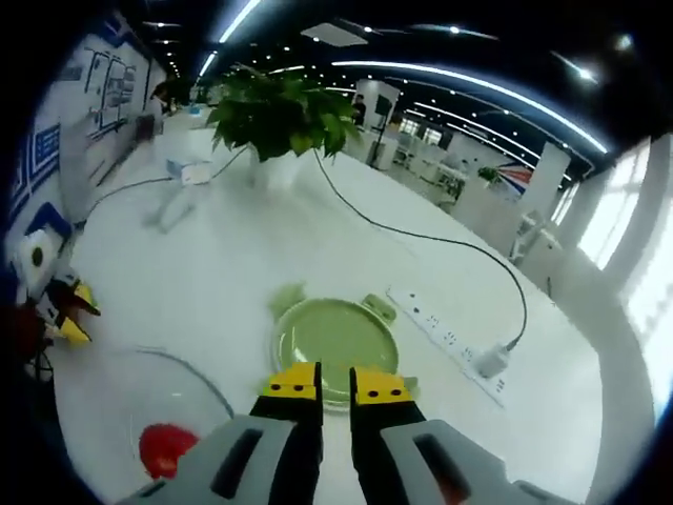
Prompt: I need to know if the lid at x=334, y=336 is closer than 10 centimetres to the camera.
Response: No.

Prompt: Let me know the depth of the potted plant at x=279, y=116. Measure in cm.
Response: 37.2 centimetres.

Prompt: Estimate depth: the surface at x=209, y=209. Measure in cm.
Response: 41.1 centimetres.

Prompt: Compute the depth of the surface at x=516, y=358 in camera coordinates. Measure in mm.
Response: 308 millimetres.

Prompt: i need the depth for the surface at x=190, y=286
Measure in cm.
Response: 25.9 centimetres.

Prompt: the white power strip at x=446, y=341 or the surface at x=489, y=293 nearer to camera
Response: The white power strip at x=446, y=341.

